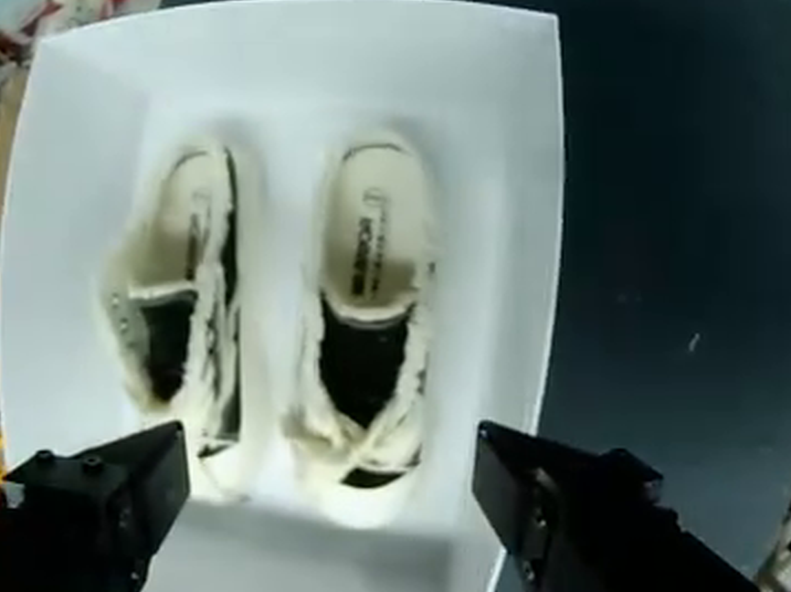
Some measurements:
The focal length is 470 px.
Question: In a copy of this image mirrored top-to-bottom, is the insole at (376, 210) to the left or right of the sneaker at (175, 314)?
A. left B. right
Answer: B

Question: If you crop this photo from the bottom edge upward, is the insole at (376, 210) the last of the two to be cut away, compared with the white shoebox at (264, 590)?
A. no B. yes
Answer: B

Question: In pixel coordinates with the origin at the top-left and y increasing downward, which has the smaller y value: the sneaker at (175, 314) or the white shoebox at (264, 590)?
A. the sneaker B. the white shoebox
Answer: A

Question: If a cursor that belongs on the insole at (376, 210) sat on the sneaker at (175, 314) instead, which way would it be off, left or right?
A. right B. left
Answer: B

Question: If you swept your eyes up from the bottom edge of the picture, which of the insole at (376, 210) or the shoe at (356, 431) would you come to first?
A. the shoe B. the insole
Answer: A

